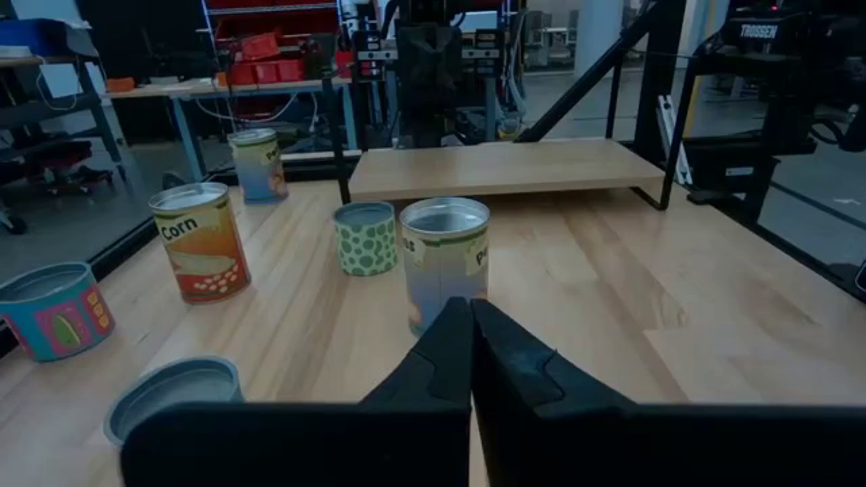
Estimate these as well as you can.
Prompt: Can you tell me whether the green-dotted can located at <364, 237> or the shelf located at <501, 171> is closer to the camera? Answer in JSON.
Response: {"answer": "green-dotted can"}

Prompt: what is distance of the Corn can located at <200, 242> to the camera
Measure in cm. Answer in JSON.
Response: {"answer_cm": 40.2}

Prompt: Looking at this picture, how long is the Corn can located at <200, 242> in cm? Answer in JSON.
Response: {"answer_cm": 11.4}

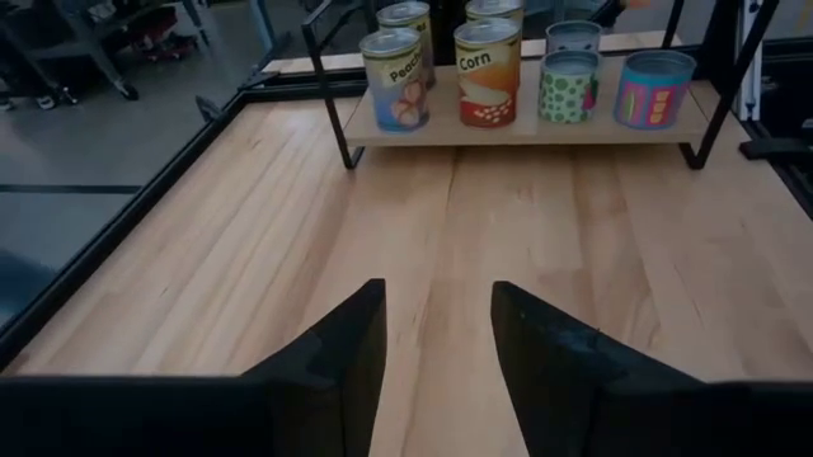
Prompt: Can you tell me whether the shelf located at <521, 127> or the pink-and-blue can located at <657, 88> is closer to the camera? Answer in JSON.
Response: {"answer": "pink-and-blue can"}

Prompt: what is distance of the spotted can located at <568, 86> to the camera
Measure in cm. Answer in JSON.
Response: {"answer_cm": 43.6}

